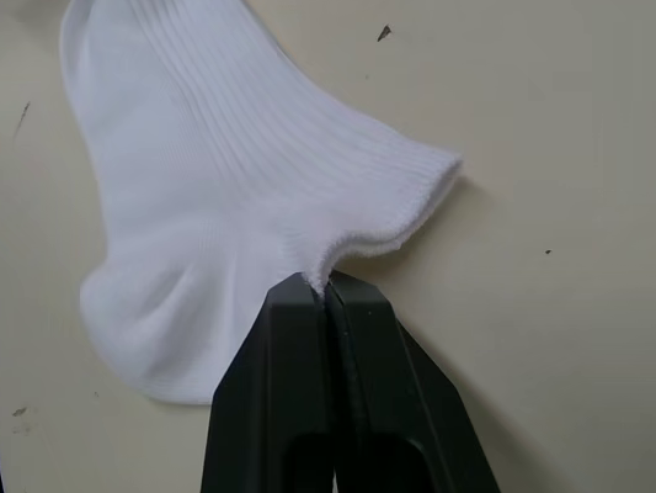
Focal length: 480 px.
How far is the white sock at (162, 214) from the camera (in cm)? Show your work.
True size: about 9.9 cm
Endpoints: (84, 312), (288, 60)
Apparent size = sqrt((288 - 84)^2 + (312 - 60)^2) = 324 px
Depth = focal length * true size / apparent size = 480 * 9.9 / 324 = 14.7 cm
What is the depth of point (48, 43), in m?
0.231
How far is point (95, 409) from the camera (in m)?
0.129
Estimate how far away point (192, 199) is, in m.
0.139
